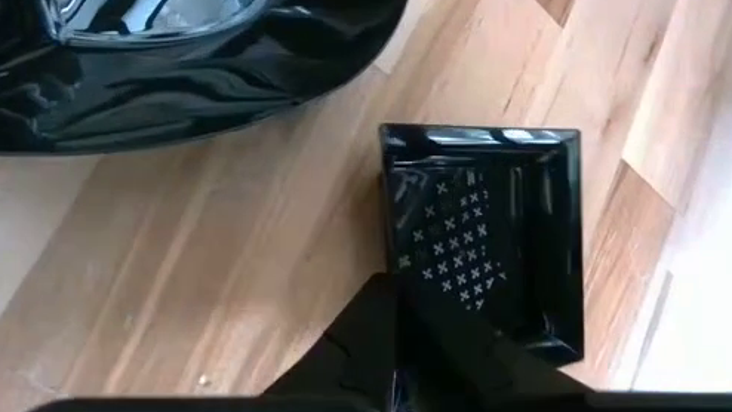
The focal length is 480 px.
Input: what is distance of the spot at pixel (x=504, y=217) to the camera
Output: 128 millimetres
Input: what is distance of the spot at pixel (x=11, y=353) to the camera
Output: 82 millimetres
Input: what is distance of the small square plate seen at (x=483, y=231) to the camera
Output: 125 millimetres
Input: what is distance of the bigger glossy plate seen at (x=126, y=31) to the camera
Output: 87 millimetres
